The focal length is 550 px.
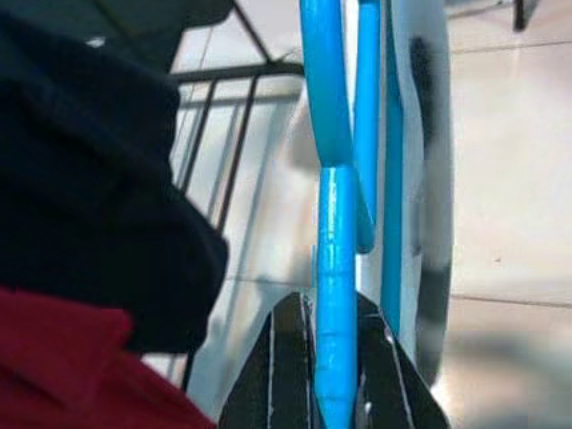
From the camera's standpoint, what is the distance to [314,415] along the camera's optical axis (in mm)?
71

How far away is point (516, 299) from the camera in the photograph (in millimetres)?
881

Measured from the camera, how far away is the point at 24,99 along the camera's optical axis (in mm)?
481

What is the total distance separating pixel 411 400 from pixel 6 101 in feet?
1.62

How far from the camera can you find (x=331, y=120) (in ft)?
0.26

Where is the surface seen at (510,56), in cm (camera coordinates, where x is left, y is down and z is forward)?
(-44.8, -31.7, 110.0)

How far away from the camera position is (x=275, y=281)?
1.02m

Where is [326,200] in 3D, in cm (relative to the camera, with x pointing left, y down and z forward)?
(-0.6, -0.2, 8.2)

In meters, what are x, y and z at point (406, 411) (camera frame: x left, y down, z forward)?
(-0.015, 0.025, 0.070)

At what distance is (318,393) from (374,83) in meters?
0.08

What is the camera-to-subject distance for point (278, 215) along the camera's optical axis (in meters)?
1.08

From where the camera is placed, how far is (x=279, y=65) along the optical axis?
1.09 meters

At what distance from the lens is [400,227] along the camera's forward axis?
154mm

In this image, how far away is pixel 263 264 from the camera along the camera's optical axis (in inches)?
40.94
